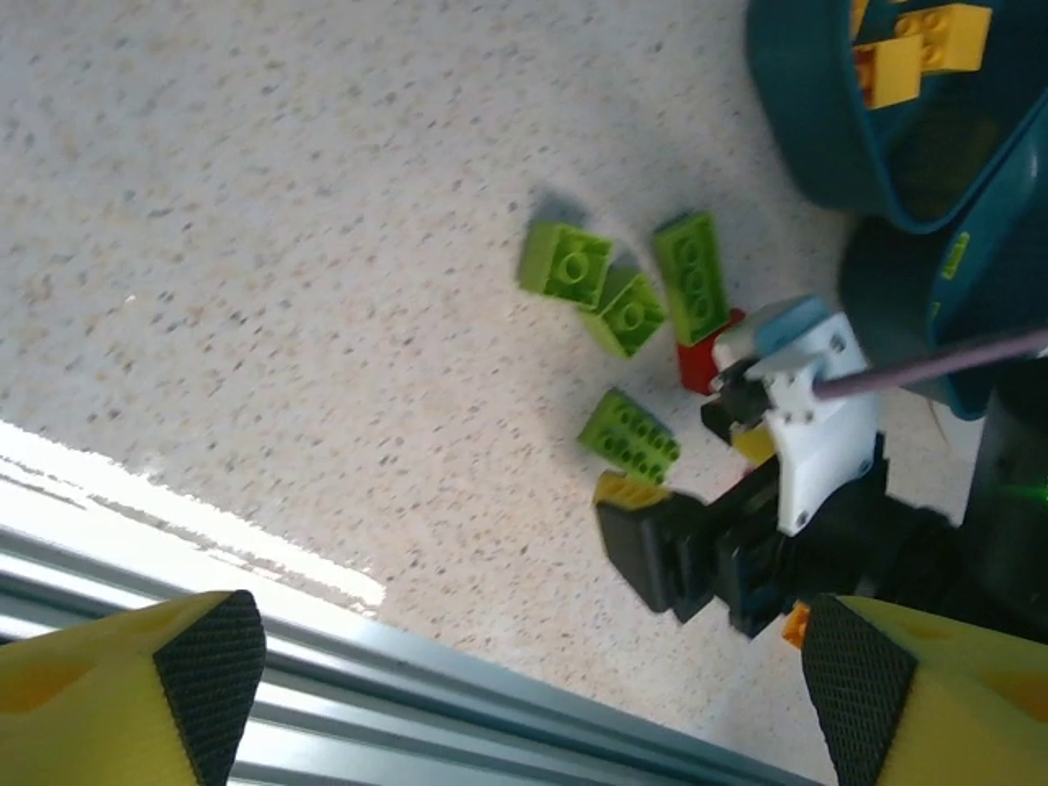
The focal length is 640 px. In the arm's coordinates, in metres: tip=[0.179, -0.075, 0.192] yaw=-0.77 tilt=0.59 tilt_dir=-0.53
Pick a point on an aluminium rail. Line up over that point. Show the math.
Aluminium rail: at (377, 713)
Going straight down, the gripper lands at: (268, 345)
Error right in the picture ≈ 0.026 m
Error up in the picture ≈ -0.198 m
Picture right, in the arm's axes = (cos(yaw), sin(yaw)) = (cos(-0.77), sin(-0.77)) = (0.718, -0.696)
Picture up, in the arm's axes = (-sin(yaw), cos(yaw)) = (0.696, 0.718)
Move = error right × picture right + error up × picture up = 0.026 × (0.718, -0.696) + (-0.198) × (0.696, 0.718) = (-0.119, -0.160) m
Goal = tip + move = (0.179, -0.075) + (-0.119, -0.160) = (0.060, -0.235) m
Length of the move = √((-0.119)² + (-0.160)²) = 0.199 m
Lined up before the move (within 0.02 m)? 0.199 ≥ 0.02, so no
